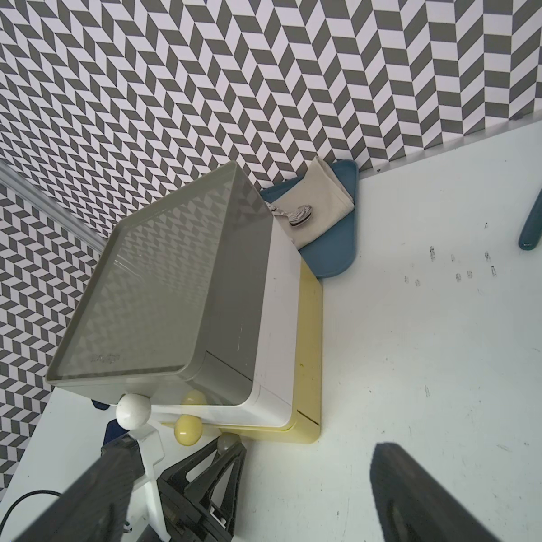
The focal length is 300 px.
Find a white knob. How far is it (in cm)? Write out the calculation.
Pixel: (135, 407)
Edge pixels: (115, 412), (150, 412)
Span in pixels = 150 - 115 = 35 px
Actual span ≈ 2.8 cm
Distance from the camera = focal length × actual span / span in pixels = 300 × 2.8 / 35 = 24.0 cm
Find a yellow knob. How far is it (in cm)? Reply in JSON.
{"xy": [189, 426], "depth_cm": 29.5}
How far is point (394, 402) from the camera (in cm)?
30.5
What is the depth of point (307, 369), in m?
0.327
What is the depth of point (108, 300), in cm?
29.0
